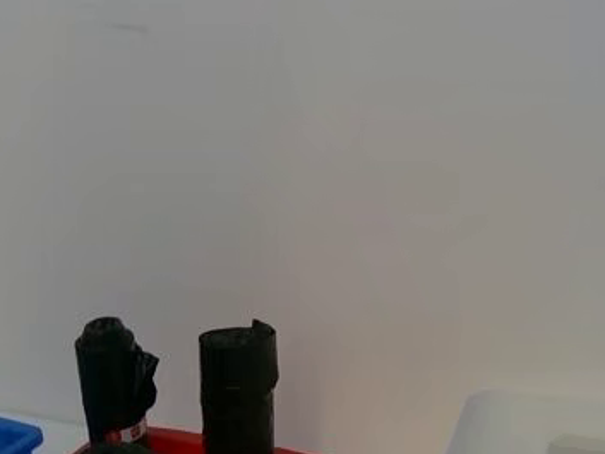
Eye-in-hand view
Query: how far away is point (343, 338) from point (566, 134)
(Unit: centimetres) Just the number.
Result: 21.9
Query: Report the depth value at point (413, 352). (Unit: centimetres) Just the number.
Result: 50.1
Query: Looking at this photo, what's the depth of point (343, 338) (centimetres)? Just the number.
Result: 52.0
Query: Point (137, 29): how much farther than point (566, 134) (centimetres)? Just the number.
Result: 10.0
